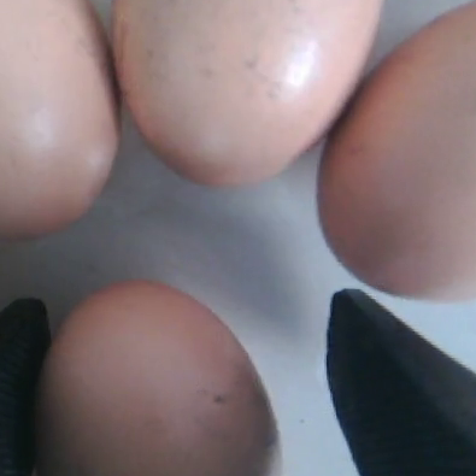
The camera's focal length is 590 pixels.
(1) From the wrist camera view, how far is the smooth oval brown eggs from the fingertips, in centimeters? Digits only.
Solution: 3.5
